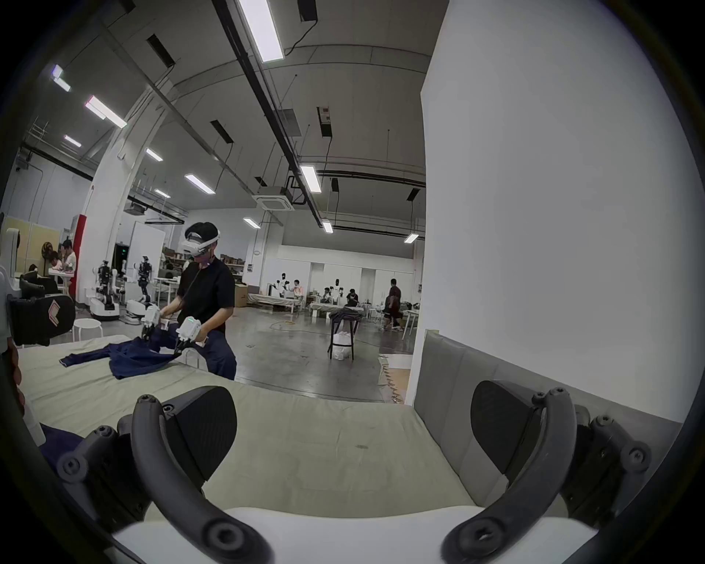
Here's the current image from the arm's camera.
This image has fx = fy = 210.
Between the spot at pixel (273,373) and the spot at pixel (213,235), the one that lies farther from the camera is the spot at pixel (273,373).
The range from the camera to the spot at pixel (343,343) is 9.8 ft.
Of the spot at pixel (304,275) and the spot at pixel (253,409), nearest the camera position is the spot at pixel (253,409).
